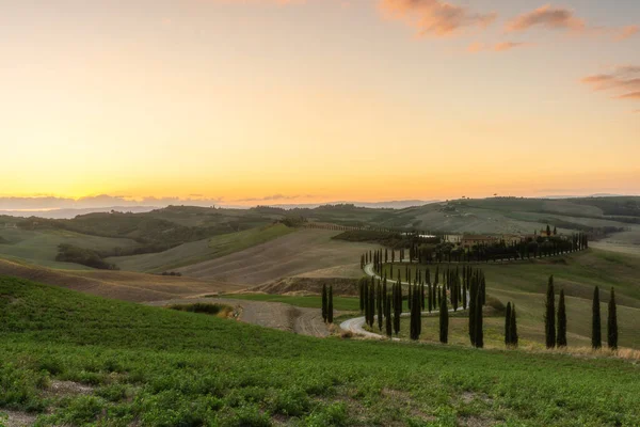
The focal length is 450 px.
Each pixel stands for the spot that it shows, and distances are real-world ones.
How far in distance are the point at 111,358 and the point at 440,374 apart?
1642cm

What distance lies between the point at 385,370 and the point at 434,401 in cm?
574

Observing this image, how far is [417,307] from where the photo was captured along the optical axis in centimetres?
5781

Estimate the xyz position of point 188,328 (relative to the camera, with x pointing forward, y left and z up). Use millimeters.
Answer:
(38125, 11276, -9815)

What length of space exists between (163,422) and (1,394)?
595cm

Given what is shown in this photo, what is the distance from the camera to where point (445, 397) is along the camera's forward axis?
17.9 m

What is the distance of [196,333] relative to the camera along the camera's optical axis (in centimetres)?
3597

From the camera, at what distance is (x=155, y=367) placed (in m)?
20.1

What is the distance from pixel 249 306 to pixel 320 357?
47.0 m

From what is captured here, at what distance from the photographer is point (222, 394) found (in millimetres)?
16469

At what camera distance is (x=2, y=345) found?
25.3 meters

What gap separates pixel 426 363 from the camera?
30953 mm

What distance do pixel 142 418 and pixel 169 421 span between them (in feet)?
3.41

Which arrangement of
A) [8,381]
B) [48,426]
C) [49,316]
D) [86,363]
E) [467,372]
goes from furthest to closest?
[49,316]
[467,372]
[86,363]
[8,381]
[48,426]

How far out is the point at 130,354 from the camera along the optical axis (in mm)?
24000

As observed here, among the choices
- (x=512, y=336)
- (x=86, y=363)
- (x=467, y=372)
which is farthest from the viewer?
(x=512, y=336)

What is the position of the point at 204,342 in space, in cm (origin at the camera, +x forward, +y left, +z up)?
(3309, 860, -955)

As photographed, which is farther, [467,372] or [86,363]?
[467,372]

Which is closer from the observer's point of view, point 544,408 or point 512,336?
point 544,408

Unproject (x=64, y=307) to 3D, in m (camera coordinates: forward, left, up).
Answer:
(37.91, 21.74, -8.03)

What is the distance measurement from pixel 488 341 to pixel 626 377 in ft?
91.5

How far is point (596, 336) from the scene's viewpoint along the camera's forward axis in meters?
51.3

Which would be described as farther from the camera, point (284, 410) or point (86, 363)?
point (86, 363)
